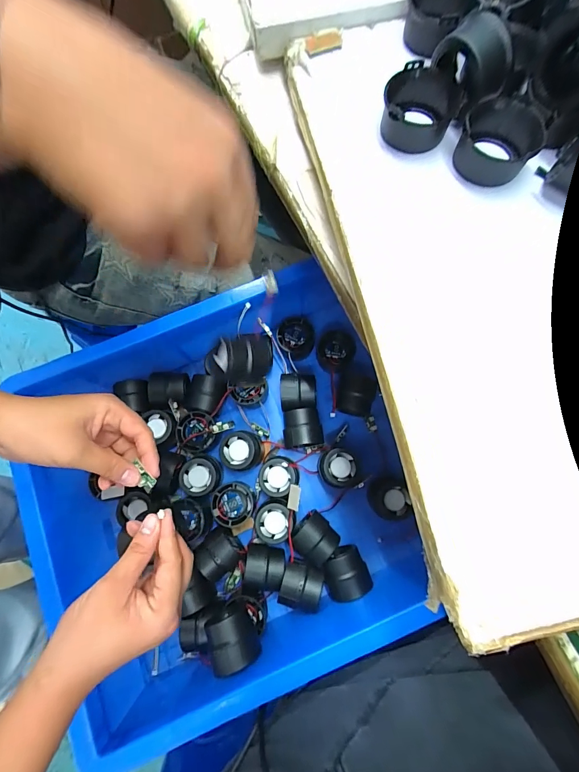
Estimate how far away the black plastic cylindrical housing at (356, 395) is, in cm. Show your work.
Endpoints: (358, 372), (358, 417)
Actual size ≈ 6.2 cm
Apparent size = 417 - 372 = 45 px
Focal length ≈ 340 px
Distance from the camera = focal length × actual size / apparent size = 340 × 6.2 / 45 = 46.8 cm
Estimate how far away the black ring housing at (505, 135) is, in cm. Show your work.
Endpoints: (457, 142), (544, 142)
Actual size ≈ 6.1 cm
Apparent size = 544 - 457 = 87 px
Distance from the camera = focal length × actual size / apparent size = 340 × 6.1 / 87 = 23.8 cm
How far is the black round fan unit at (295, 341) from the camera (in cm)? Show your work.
Endpoints: (296, 316), (296, 361)
Actual size ≈ 6.6 cm
Apparent size = 361 - 316 = 45 px
Distance from the camera = focal length × actual size / apparent size = 340 × 6.6 / 45 = 49.9 cm
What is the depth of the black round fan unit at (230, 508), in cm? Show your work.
Endpoints: (231, 482), (231, 529)
Actual size ≈ 6.1 cm
Apparent size = 529 - 482 = 47 px
Distance from the camera = focal length × actual size / apparent size = 340 × 6.1 / 47 = 44.1 cm
